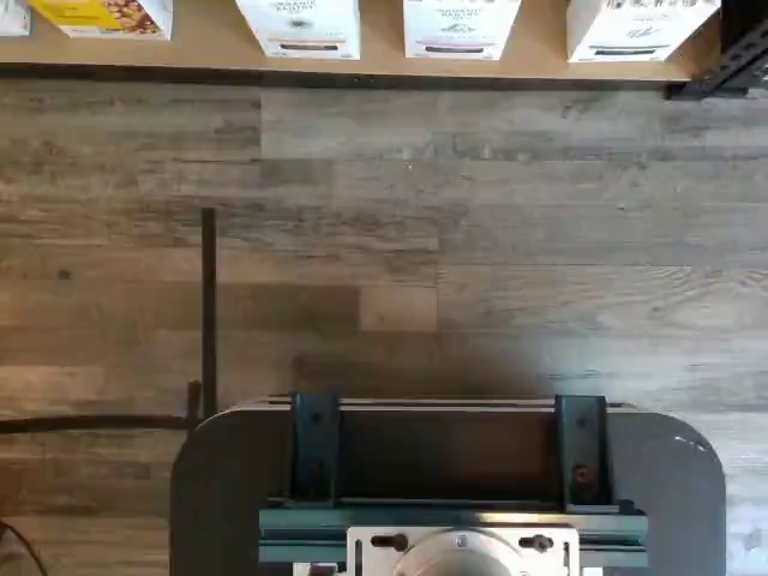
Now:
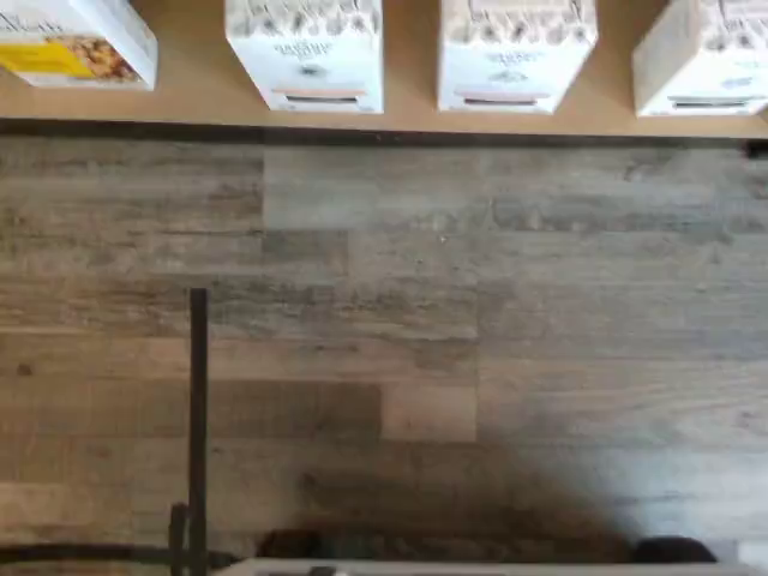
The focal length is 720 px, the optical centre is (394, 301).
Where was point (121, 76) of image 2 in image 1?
[144, 28]
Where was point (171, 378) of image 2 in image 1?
[186, 281]
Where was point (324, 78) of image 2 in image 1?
[310, 29]
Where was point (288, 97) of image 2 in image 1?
[281, 46]
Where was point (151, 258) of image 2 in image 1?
[168, 182]
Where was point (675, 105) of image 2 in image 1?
[595, 52]
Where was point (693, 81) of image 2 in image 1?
[602, 32]
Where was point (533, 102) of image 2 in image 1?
[481, 50]
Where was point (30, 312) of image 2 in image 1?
[68, 227]
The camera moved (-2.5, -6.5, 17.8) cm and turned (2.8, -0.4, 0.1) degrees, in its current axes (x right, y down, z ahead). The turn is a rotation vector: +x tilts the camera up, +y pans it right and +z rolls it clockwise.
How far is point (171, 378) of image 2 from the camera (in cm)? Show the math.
In image 1: (186, 281)
Lens distortion: small
With the camera's turn undone = (186, 281) rotated by (-2.8, 0.4, -0.1) degrees = (191, 317)
Disparity in y = 317 - 378 = -61 px
Pixels from centre = 317 - 301 = 16 px
Depth = (focal length × move down - pixels from centre × move ahead) / disparity = (720 × (-6.5) - 16 × 17.8) / (-61) = (-4680 - 284.8) / (-61) = -4964.8 / (-61) = 81.4 cm
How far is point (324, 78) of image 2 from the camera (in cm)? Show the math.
In image 1: (310, 29)
Lens distortion: small
With the camera's turn undone = (310, 29) rotated by (-2.8, 0.4, -0.1) degrees = (316, 69)
Disparity in y = 69 - 78 = -9 px, too small to triangulate
Depth by eye ≈ 66.8 cm
